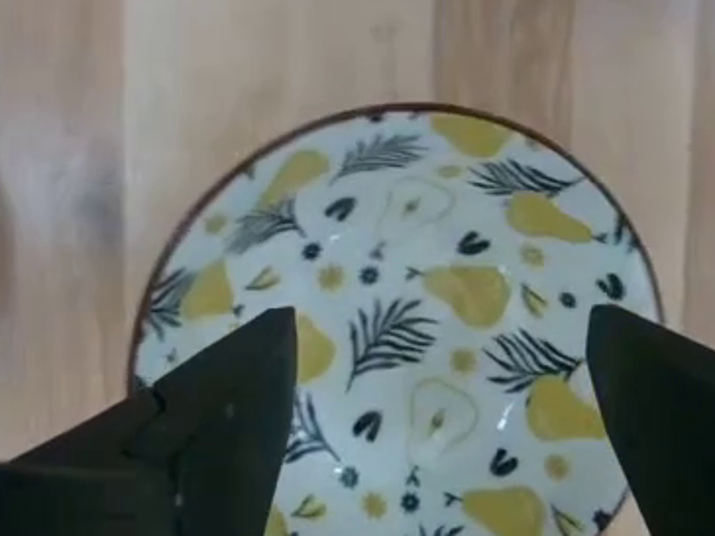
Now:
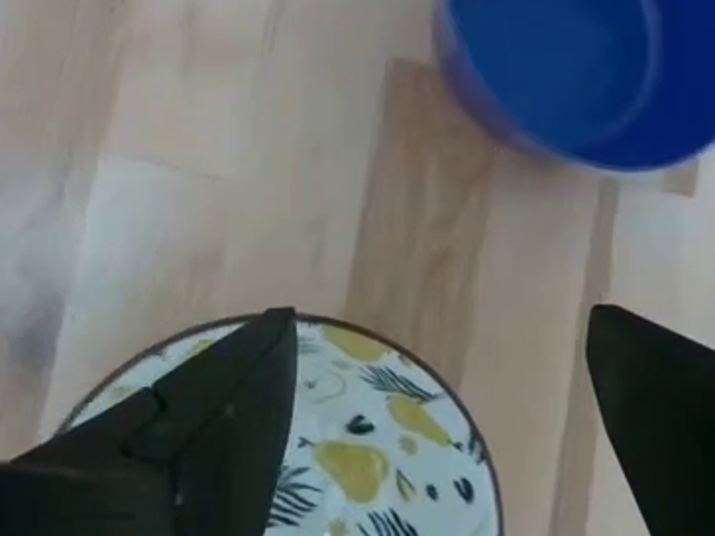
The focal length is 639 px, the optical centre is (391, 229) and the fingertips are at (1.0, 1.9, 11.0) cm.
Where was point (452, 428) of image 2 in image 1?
[592, 218]
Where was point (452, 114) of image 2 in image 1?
out of view
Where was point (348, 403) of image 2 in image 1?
[459, 218]
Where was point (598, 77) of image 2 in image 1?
out of view
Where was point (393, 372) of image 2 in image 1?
[518, 163]
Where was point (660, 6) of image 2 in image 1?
out of view
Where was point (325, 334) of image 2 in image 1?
[433, 126]
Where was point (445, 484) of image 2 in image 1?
[586, 287]
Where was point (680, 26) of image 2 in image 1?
out of view
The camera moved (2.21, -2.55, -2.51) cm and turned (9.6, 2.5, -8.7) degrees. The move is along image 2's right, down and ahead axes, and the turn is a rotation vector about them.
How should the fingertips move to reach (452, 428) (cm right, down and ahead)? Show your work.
In image 1: (592, 218)
Lens distortion: small
Corrected for the turn = (592, 218) rotated by (-9.6, -2.5, 8.7) degrees = (556, 354)
Shift in x = 556 - 452 = 104 px
Pixels from centre = 556 - 391 = 165 px
Depth = (focal length * move right - pixels from centre * move ahead) / shift = (639 * 2.21 - 165 * (-2.51)) / 104 = (1412.19 - (-414.15)) / 104 = 1826.34 / 104 = 17.6 cm
Right of the camera = (x - centre x) * depth / focal length = (452 - 391) * 17.6 / 639 = 1.7 cm
Down from the camera = (y - centre y) * depth / focal length = (428 - 229) * 17.6 / 639 = 5.5 cm
Offset = (right, down, depth) - fingertips = (1.7, 5.5, 17.6) - (1.0, 1.9, 11.0) = (0.7, 3.6, 6.6) cm
Between the fingers? no
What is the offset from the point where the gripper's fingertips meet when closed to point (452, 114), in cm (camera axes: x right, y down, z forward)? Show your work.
In image 1: out of view, so can't triangulate
Depth by eye: about 24.0 cm
Right of the camera = (x - centre x) * depth / focal length = (452 - 391) * 24.0 / 639 = 2.3 cm
Down from the camera = (y - centre y) * depth / focal length = (114 - 229) * 24.0 / 639 = -4.3 cm
Offset = (right, down, depth) - fingertips = (2.3, -4.3, 24.0) - (1.0, 1.9, 11.0) = (1.3, -6.2, 13.0) cm
Between the fingers? no
